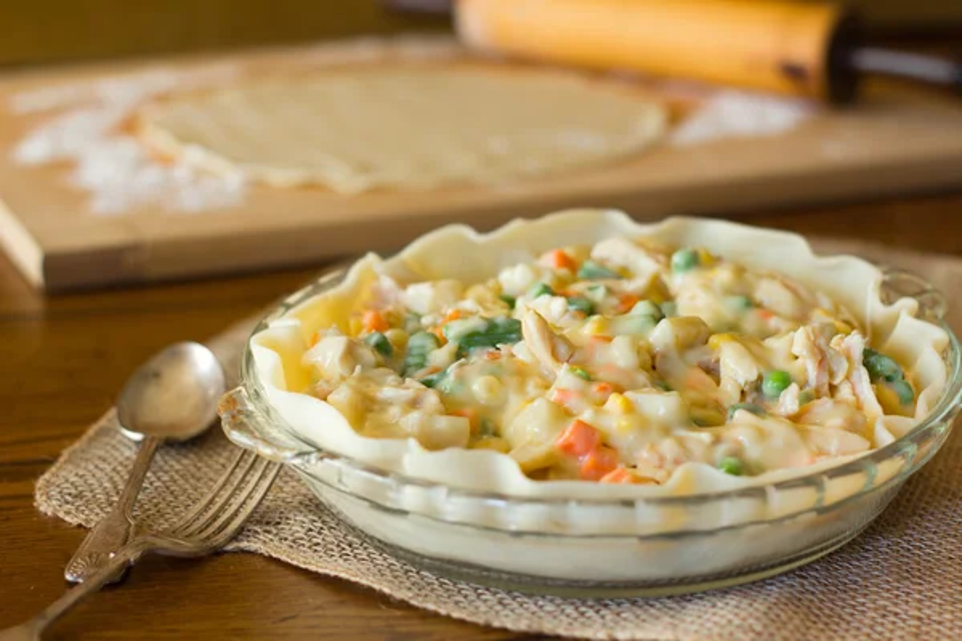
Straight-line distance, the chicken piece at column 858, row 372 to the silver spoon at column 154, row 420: 258 mm.
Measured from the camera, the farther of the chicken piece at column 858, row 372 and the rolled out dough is the rolled out dough.
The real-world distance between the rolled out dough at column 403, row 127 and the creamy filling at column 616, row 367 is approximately 444 mm.
